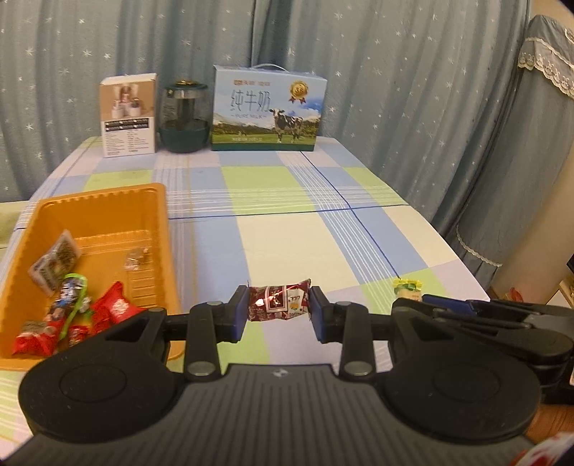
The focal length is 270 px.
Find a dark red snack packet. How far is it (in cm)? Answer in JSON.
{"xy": [286, 301], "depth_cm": 14.5}
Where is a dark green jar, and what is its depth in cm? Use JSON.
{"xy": [186, 109], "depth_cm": 53.8}
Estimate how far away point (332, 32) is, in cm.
67.9
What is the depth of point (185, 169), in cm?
53.6
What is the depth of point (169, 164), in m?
0.548
